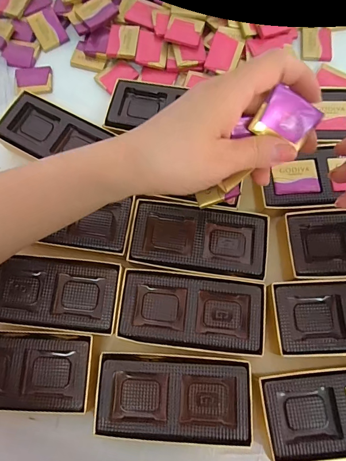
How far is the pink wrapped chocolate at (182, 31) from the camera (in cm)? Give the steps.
Opposite edges: (167, 27), (201, 35)
Actual size: about 3.7 cm
Size in pixels = sqrt((201 - 167)^2 + (35 - 27)^2) = 35 px
Focal length: about 320 px
Distance from the camera = focal length * actual size / size in pixels = 320 * 3.7 / 35 = 33.8 cm
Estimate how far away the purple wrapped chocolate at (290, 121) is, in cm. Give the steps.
Opposite edges: (288, 87), (254, 134)
Actual size: about 3.9 cm
Size in pixels = sqrt((288 - 254)^2 + (134 - 87)^2) = 58 px
Distance from the camera = focal length * actual size / size in pixels = 320 * 3.9 / 58 = 21.5 cm
